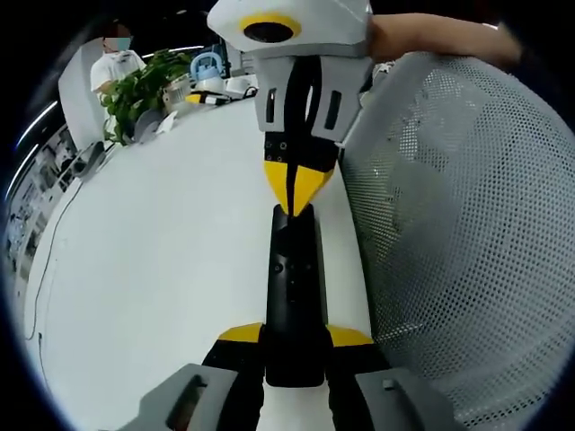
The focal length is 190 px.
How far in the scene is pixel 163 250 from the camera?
6.34 inches

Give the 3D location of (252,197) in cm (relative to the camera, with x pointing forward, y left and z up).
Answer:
(20.2, 5.2, 3.8)

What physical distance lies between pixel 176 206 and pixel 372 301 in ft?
0.773

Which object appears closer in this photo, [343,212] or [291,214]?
[291,214]

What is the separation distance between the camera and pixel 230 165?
0.243 metres

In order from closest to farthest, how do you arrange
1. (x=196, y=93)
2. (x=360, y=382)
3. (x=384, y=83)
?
(x=360, y=382) < (x=384, y=83) < (x=196, y=93)

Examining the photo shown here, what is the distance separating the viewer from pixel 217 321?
0.409ft

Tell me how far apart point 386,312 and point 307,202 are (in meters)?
0.107

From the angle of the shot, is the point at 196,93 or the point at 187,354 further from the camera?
the point at 196,93

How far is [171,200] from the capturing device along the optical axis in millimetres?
205

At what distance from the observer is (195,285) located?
0.464ft

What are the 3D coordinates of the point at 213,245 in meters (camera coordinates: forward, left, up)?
(0.166, 0.081, -0.013)

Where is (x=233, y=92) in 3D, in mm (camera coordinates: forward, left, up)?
(442, 203, 432)

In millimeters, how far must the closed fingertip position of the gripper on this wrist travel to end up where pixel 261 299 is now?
29

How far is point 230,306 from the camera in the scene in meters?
0.133

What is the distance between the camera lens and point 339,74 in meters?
0.082

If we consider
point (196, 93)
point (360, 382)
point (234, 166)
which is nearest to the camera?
point (360, 382)

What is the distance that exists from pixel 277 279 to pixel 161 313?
0.368 ft

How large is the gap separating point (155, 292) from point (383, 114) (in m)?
0.294

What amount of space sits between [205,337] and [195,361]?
0.076 feet

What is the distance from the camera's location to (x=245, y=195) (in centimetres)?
20.5

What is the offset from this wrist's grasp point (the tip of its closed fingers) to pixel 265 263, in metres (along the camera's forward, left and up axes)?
(0.031, 0.025, 0.024)

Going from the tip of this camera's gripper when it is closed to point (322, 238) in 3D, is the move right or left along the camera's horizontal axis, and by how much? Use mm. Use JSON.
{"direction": "right", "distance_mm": 23}

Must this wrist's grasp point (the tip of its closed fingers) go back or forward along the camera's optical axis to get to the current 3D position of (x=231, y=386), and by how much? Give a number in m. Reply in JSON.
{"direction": "back", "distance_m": 0.076}

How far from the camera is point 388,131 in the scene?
157 millimetres

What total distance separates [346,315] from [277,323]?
0.176 ft
